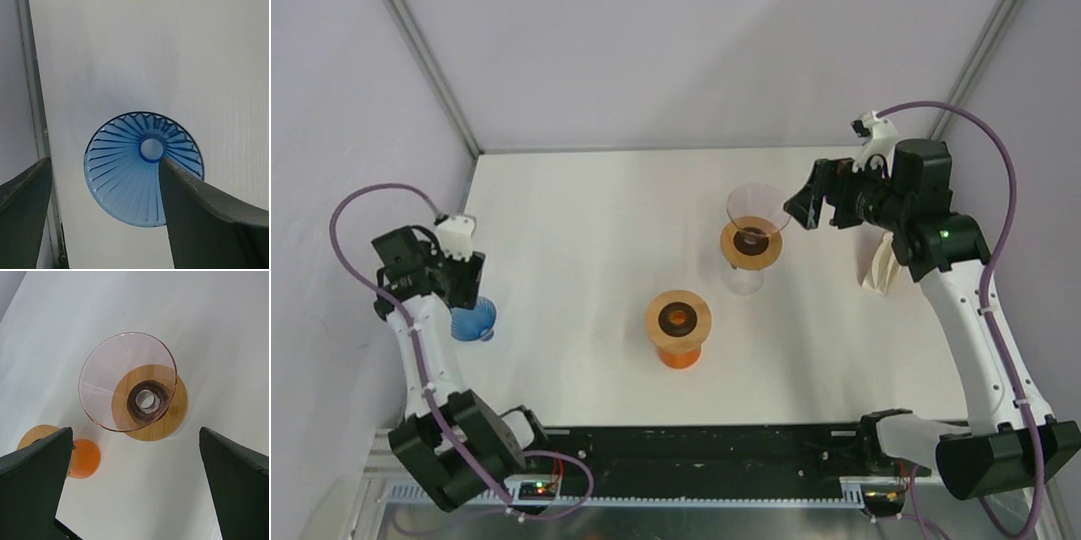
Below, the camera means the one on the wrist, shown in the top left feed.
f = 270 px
Along where the gripper points, the separation between its tips and the ribbed blue translucent dripper near (123, 184) is 0.03 m.
With respect to the fingers, the ribbed blue translucent dripper near (123, 184) is located on the right.
